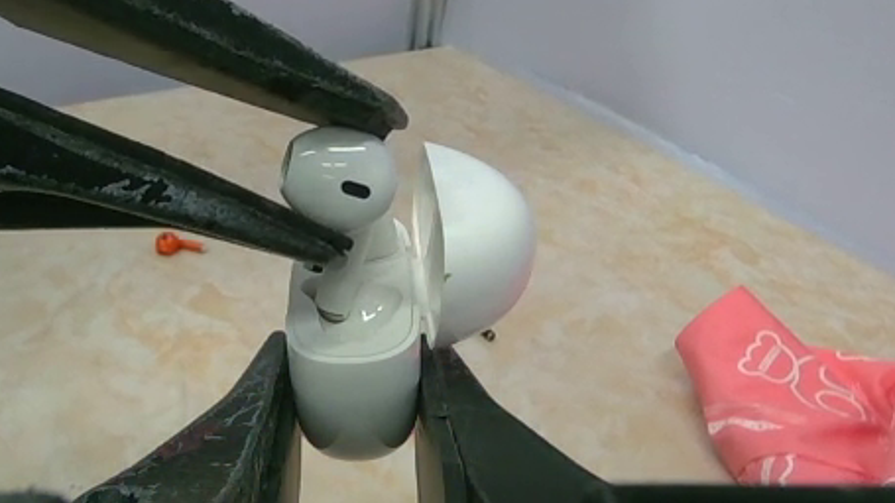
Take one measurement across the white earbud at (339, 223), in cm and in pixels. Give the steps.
Actual size ≈ 2.8 cm
Endpoints: (337, 128), (343, 320)
Size in pixels = sqrt((343 - 337)^2 + (320 - 128)^2) = 192 px
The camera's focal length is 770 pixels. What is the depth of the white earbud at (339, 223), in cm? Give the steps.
Distance from the camera = focal length * actual size / size in pixels = 770 * 2.8 / 192 = 11.2 cm
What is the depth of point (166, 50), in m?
0.094
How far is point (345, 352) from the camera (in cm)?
11.0
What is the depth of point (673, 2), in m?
0.701
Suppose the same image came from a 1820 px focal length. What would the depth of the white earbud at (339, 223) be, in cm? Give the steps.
Distance from the camera = focal length * actual size / size in pixels = 1820 * 2.8 / 192 = 26.5 cm
